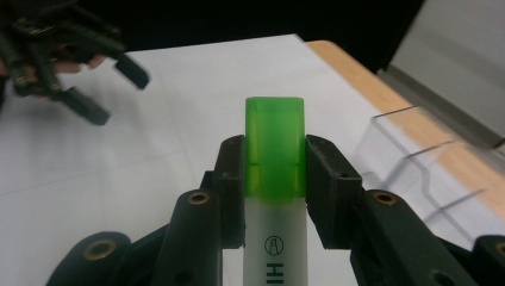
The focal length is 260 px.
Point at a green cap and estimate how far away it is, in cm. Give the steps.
Pixel: (268, 150)
Endpoints: (245, 150), (304, 150)
Size in pixels = 304 - 245 = 59 px
True size ≈ 2.1 cm
Distance = focal length * true size / size in pixels = 260 * 2.1 / 59 = 9.3 cm
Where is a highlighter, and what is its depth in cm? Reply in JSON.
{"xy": [275, 217], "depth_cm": 8.5}
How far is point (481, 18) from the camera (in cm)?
129.1
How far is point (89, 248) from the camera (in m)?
0.06
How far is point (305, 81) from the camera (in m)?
0.44
